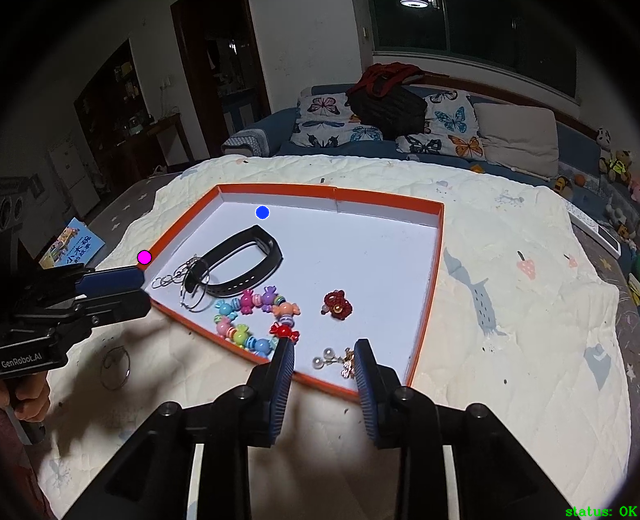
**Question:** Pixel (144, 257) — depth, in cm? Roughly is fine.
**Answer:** 25

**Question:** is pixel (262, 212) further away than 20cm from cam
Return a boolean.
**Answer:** true

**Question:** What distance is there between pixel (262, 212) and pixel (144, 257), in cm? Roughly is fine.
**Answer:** 16

